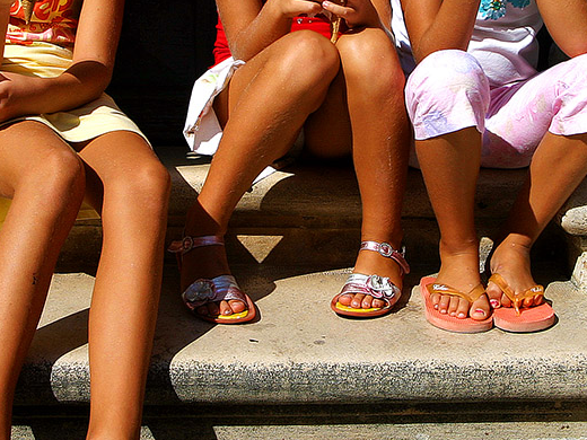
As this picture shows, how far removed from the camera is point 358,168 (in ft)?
7.98

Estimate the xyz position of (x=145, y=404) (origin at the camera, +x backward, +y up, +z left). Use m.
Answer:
(-2.15, -0.39, 0.32)

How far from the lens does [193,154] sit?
9.49ft

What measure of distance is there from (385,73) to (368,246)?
43 cm

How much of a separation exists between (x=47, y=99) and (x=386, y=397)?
3.35 ft

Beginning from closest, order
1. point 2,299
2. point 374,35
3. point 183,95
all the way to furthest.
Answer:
point 2,299 → point 374,35 → point 183,95

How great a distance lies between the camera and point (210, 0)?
3.19 metres

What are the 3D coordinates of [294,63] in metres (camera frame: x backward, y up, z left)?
(-2.34, 0.37, 0.00)

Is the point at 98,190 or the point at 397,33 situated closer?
the point at 98,190

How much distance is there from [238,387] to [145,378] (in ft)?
0.74

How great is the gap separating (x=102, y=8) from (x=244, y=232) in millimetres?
716

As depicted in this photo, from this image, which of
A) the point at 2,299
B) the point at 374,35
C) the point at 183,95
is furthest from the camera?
the point at 183,95

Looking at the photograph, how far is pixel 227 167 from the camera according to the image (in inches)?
95.4

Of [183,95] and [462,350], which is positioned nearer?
[462,350]

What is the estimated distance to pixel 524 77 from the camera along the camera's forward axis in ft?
8.70

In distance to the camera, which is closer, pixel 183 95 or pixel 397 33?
pixel 397 33

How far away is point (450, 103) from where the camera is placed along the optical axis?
226cm

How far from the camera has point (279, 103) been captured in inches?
92.5

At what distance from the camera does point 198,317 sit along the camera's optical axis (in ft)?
7.75

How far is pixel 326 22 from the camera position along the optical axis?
106 inches

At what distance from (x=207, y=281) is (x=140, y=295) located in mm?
395

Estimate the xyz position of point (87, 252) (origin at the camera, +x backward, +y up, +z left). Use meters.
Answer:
(-2.65, -0.08, 0.55)

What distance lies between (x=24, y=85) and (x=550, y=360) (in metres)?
1.32
